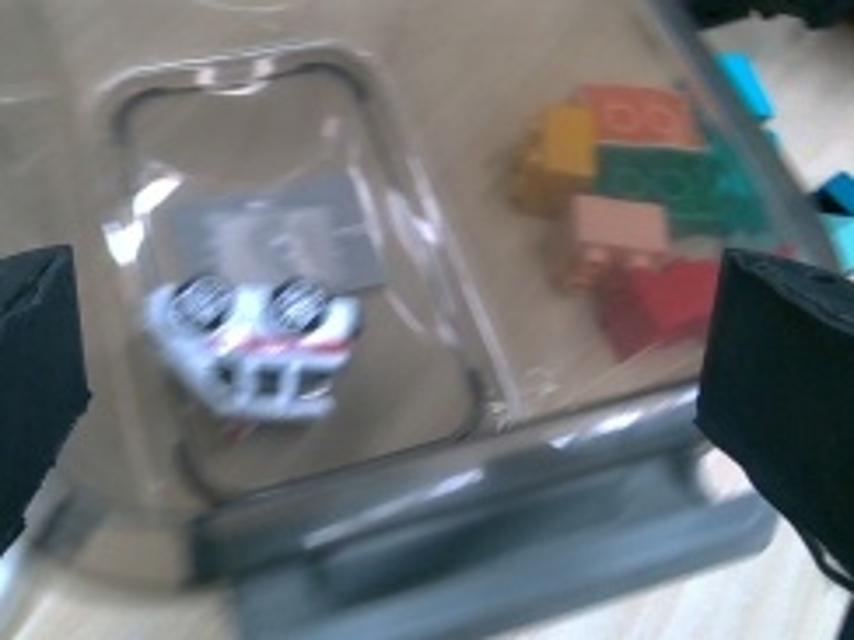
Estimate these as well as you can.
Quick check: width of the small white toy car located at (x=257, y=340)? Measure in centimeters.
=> 4.0 centimeters
